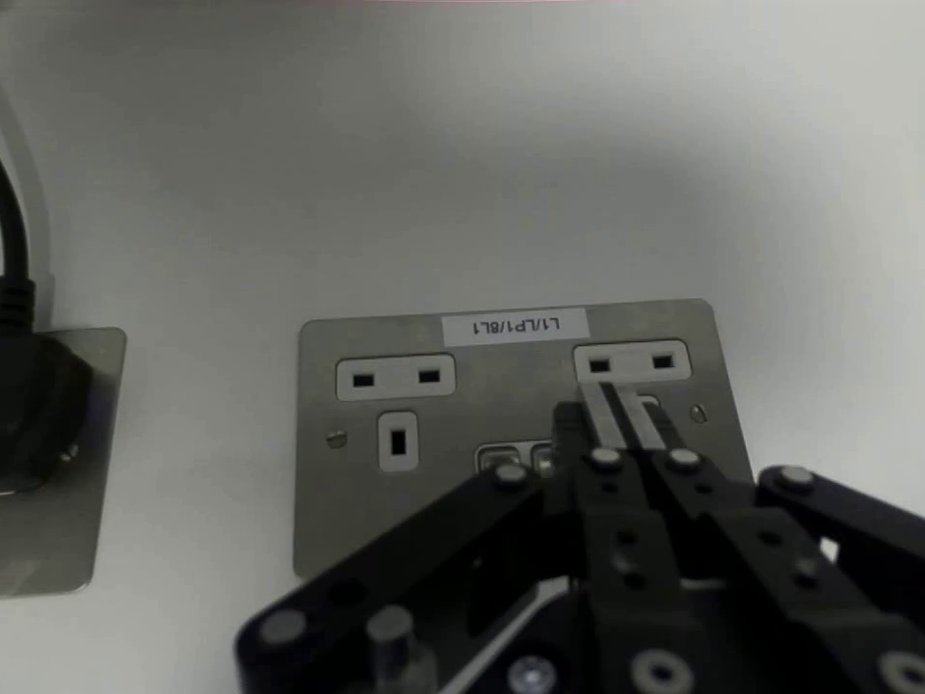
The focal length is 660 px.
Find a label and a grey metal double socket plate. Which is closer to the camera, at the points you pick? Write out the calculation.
Label: at (548, 324), depth ≈ 23.3 cm
Grey metal double socket plate: at (356, 499), depth ≈ 20.8 cm
Comparison: 20.8 < 23.3
Closer to the camera: grey metal double socket plate
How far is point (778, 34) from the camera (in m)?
0.290
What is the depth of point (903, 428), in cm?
22.2
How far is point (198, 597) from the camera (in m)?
0.196
